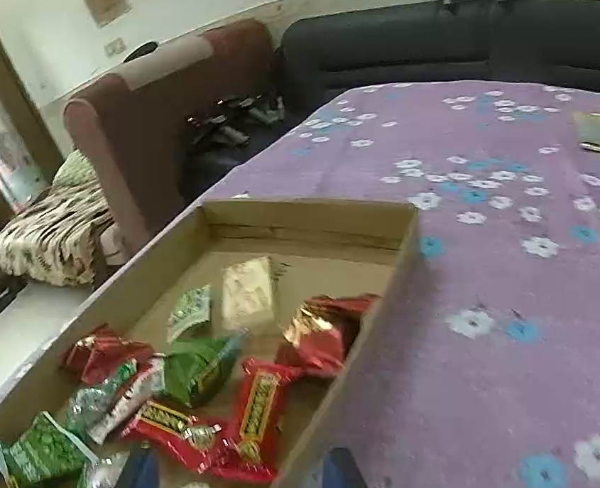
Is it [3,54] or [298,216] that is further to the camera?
[3,54]

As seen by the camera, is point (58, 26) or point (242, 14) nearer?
point (242, 14)

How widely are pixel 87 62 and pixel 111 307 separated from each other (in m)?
2.749

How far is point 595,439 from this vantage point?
158 millimetres

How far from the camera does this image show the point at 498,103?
54.4 centimetres

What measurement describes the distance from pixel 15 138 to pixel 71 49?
83.2cm

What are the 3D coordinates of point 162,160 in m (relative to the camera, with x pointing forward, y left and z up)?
(1.394, 0.444, 0.291)

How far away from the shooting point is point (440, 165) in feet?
1.383

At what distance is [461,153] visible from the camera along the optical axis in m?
0.435

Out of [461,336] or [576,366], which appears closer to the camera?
[576,366]

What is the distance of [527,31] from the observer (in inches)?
44.96

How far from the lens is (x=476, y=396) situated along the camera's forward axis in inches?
7.83

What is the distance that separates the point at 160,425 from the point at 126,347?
0.076m

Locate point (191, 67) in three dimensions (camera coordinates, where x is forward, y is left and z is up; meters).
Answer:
(1.457, 0.362, 0.655)

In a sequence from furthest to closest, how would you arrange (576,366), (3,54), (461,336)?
(3,54)
(461,336)
(576,366)

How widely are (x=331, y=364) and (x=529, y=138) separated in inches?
14.90

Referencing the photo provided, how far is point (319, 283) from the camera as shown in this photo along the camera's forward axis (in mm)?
303

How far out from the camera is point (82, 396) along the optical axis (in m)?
0.230

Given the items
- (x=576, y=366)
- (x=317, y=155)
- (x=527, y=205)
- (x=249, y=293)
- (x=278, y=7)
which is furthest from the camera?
(x=278, y=7)

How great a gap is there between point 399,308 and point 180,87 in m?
1.376

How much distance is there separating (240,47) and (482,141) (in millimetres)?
1463

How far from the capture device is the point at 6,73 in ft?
8.458

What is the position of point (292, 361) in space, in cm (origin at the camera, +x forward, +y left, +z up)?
(22.5, 0.3, -6.2)
